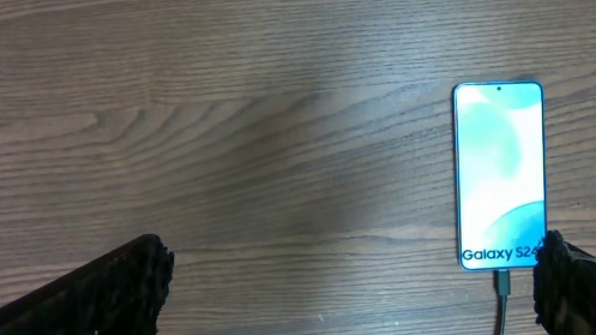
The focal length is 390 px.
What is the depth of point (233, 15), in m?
0.325
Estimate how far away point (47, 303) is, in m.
0.062
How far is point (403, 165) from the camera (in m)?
0.332
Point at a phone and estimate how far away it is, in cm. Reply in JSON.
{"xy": [498, 173], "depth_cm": 32.7}
